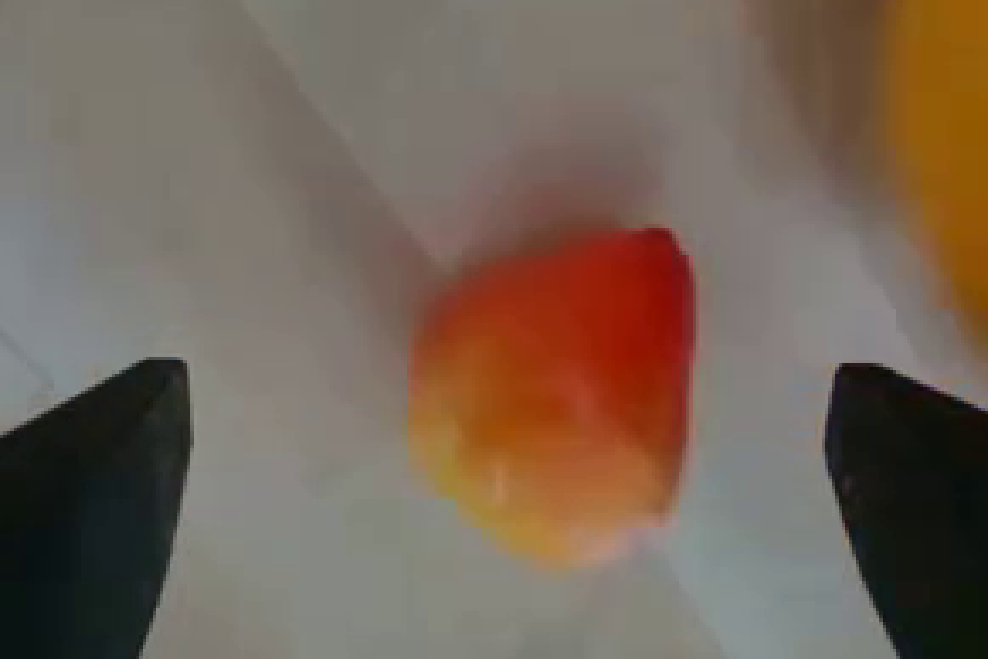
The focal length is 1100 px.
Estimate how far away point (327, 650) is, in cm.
15.2
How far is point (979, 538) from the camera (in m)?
0.082
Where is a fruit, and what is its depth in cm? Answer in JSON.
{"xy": [555, 348], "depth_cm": 11.0}
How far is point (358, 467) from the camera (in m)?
0.138
